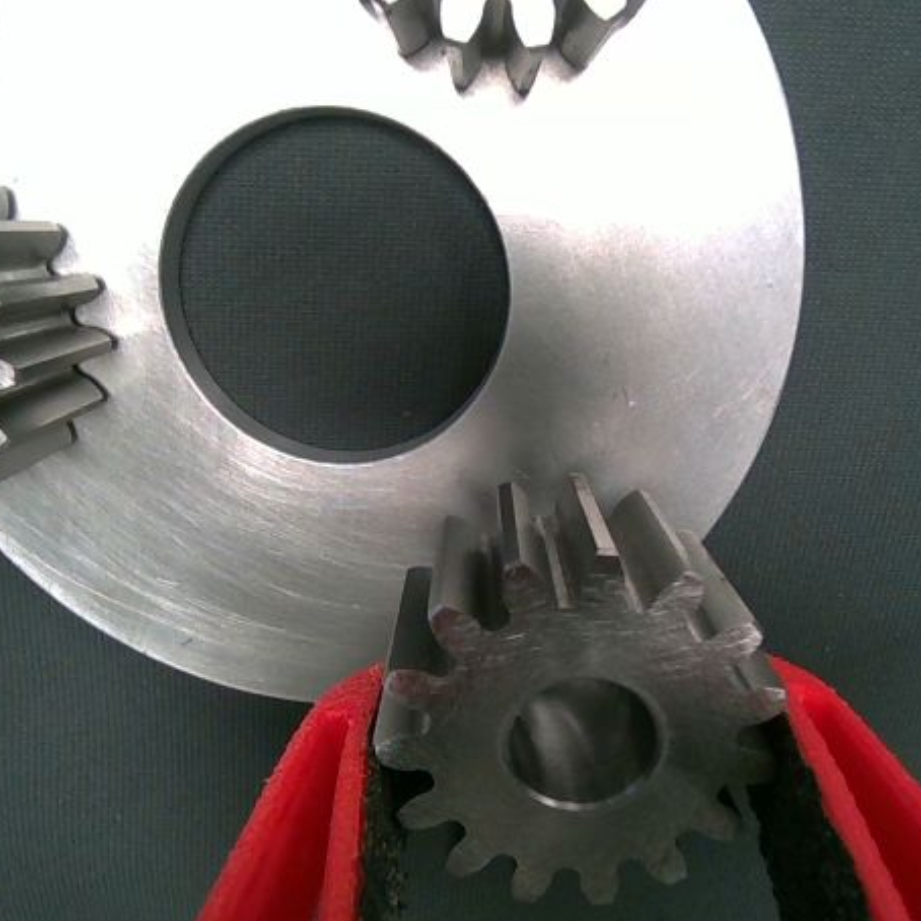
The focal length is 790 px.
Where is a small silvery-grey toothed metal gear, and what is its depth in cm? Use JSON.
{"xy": [548, 676], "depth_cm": 7.6}
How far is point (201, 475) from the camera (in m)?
0.12
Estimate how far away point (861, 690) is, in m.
0.14
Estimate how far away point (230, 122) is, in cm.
10.3
